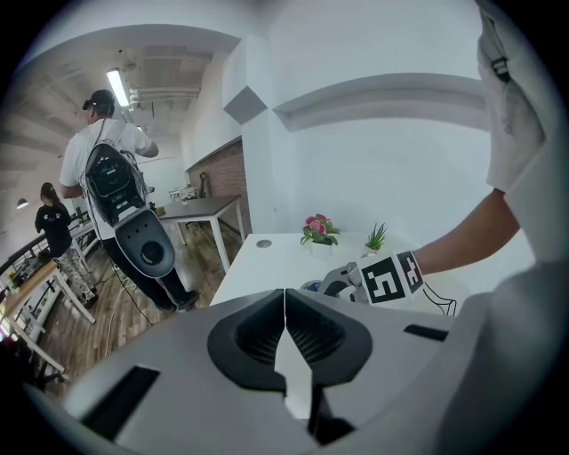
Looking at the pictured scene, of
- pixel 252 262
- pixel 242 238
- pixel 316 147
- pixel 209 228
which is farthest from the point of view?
pixel 209 228

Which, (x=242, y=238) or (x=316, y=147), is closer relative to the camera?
(x=316, y=147)

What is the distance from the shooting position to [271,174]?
924mm

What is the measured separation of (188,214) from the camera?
1084mm

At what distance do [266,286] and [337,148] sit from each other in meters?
0.817

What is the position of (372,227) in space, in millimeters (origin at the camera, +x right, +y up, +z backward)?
(525, -9, -720)

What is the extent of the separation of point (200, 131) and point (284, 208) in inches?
98.84

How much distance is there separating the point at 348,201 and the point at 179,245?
2.612 meters

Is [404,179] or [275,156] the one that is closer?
[404,179]

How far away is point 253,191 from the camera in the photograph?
1164mm

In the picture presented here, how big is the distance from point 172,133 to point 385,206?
620.1 cm

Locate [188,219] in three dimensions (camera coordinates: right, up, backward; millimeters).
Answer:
(-874, 52, -1088)

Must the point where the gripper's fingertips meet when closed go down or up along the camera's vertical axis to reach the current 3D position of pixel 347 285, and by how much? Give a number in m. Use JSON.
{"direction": "down", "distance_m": 0.056}

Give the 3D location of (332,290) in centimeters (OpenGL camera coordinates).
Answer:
(9.8, -13.0, -24.5)

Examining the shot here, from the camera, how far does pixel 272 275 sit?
1.284 ft

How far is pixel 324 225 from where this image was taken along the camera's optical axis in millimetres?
396

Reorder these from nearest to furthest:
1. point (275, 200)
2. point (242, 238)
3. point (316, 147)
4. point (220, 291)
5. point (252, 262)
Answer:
1. point (220, 291)
2. point (252, 262)
3. point (316, 147)
4. point (275, 200)
5. point (242, 238)

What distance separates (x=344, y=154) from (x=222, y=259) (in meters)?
1.370

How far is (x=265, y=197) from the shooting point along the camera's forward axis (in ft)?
3.492

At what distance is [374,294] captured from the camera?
5.74 inches

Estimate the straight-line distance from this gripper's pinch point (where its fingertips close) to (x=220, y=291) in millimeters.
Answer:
321

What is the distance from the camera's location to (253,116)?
2.824ft

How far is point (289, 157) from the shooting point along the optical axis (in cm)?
95.9

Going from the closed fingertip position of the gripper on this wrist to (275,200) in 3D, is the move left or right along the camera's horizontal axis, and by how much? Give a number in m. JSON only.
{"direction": "left", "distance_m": 0.075}

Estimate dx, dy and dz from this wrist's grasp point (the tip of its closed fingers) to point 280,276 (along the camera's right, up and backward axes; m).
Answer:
(-0.019, -0.100, -0.276)

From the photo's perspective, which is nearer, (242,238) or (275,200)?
(275,200)

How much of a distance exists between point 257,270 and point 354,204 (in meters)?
0.677
